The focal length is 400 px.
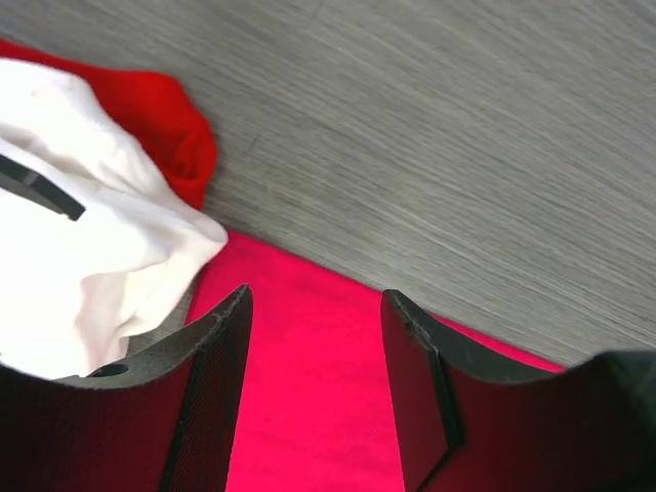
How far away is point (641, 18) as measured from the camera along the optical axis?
22.4 centimetres

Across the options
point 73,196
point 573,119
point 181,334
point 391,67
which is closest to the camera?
point 181,334

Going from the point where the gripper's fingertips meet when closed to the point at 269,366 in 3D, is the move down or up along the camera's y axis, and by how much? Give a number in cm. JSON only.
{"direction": "down", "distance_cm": 4.9}

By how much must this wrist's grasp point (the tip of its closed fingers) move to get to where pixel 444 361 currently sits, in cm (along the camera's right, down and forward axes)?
(2.7, 0.5, -6.8)

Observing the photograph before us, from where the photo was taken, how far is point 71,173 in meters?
0.158

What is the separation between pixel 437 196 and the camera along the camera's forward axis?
22.6cm

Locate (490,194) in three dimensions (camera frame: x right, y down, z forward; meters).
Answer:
(0.093, -0.031, 0.231)

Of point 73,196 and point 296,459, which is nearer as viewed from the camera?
point 73,196

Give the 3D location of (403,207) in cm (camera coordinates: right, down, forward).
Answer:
(4.1, -2.3, 22.4)

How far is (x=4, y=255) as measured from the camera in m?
0.150

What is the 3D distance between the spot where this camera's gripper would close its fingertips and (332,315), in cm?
8.3

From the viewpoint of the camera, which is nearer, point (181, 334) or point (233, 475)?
point (181, 334)

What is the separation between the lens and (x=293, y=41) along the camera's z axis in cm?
19.8

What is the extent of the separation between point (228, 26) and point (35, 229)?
4.91 inches

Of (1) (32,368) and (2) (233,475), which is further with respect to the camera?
(2) (233,475)

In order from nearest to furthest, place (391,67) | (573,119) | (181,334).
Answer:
(181,334)
(391,67)
(573,119)

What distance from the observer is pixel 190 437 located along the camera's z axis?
80mm

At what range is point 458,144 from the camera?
22.2cm

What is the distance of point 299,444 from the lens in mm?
242

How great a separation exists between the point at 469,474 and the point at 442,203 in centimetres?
17.4

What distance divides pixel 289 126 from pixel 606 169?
190 mm

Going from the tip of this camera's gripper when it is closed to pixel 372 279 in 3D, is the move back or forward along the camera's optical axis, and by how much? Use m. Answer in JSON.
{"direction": "forward", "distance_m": 0.080}

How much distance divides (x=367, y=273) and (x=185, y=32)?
6.00 inches

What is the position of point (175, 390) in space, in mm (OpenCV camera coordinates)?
(-28, 26, 72)

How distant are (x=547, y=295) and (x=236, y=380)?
20.9cm

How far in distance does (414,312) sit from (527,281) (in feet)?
0.521

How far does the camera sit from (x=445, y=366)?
8.0cm
